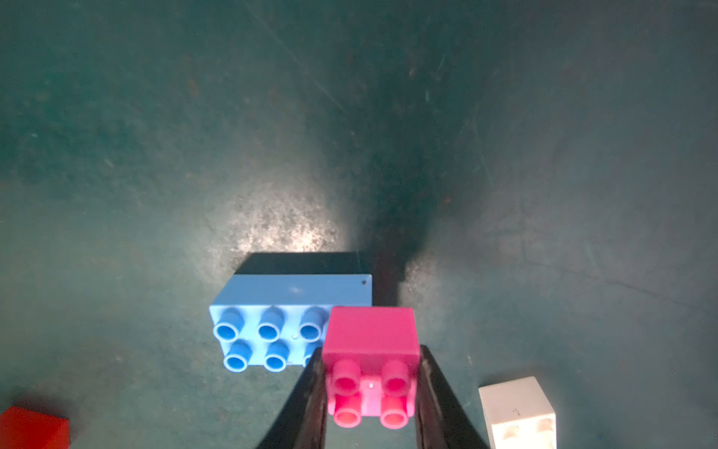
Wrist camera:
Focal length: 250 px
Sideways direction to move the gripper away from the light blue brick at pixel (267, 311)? right
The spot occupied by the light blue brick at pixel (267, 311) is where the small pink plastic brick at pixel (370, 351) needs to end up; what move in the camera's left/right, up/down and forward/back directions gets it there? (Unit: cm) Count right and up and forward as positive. (-4, +1, +2)
